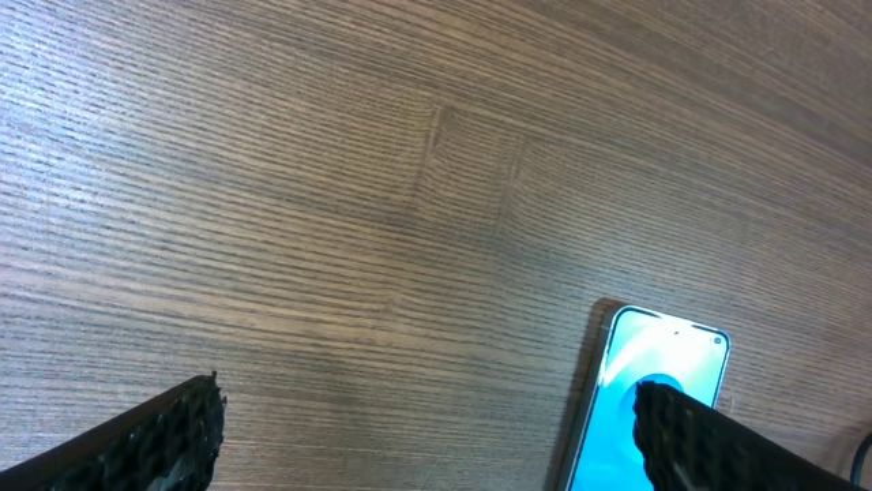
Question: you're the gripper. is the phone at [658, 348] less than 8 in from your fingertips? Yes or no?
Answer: Yes.

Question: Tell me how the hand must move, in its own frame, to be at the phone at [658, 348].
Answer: 4.0 in right; 2.2 in down; 3.5 in forward.

